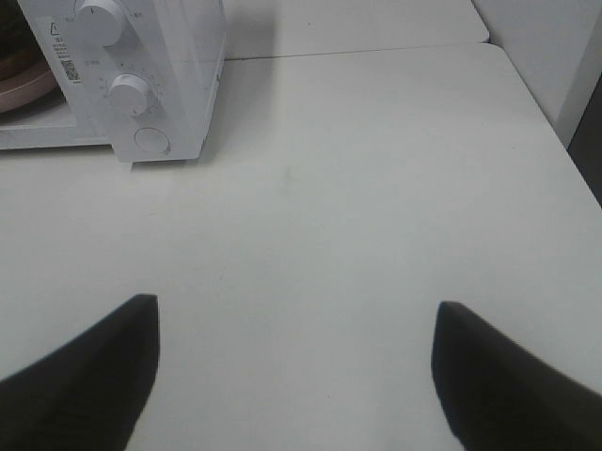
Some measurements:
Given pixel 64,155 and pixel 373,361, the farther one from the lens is pixel 64,155.
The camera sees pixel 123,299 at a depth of 16.4in.
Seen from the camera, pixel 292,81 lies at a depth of 25.3in.
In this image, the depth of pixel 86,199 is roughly 20.1in.
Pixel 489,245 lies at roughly 16.8in from the camera.
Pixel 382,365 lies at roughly 14.0in from the camera.
